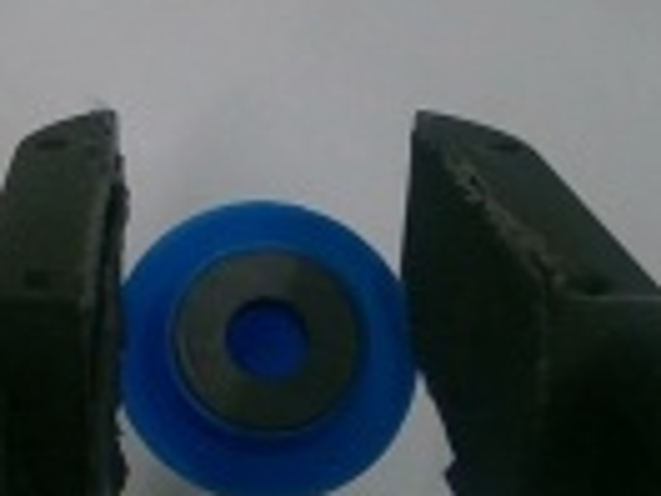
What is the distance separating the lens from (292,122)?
165 millimetres

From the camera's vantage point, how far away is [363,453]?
0.304ft

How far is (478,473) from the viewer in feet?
0.290

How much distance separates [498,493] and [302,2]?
0.357 feet

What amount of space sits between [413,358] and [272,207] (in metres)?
0.018

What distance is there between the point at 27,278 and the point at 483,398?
35 millimetres

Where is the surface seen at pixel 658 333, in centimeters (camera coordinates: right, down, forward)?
(2.1, 0.5, 7.8)

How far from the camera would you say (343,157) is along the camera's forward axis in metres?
0.164

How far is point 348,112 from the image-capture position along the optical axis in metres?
0.168

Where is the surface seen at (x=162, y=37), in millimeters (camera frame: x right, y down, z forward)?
(-26, -33, 165)

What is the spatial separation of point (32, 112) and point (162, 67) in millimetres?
21

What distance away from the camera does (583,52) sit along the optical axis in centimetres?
18.4

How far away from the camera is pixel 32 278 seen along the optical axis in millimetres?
75

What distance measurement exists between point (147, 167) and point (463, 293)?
76 millimetres

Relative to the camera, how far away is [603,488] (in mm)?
81

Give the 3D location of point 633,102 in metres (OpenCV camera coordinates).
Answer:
(0.048, -0.024, 0.182)

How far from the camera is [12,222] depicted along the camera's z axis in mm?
83
